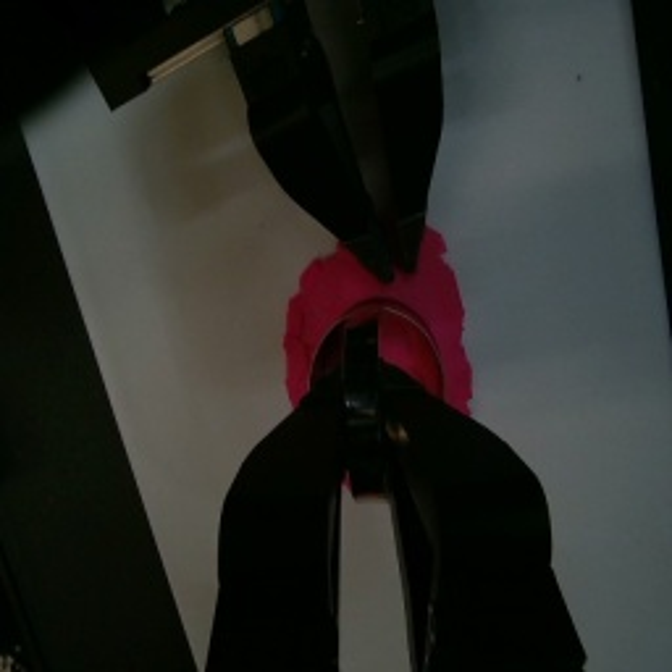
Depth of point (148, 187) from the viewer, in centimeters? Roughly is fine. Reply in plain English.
From the lens, point (148, 187) is about 20 centimeters away.

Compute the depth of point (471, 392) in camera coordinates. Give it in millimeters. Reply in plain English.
The estimated depth of point (471, 392) from the camera is 195 millimeters.

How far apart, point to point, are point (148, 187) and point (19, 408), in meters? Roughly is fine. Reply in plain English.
Point (19, 408) lies at a distance from point (148, 187) of about 0.12 meters.

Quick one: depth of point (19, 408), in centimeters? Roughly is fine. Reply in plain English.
Point (19, 408) is at a depth of 23 centimeters.

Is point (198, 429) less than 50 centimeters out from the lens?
yes

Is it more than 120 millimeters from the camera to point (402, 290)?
yes

